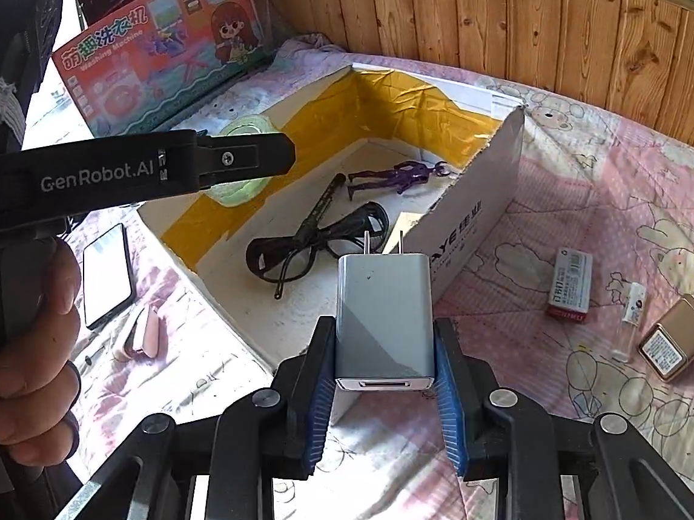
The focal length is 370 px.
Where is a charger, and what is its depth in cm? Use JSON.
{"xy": [384, 312], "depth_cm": 11.2}
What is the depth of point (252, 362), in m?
0.30
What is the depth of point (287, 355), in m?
0.30
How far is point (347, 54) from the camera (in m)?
0.70
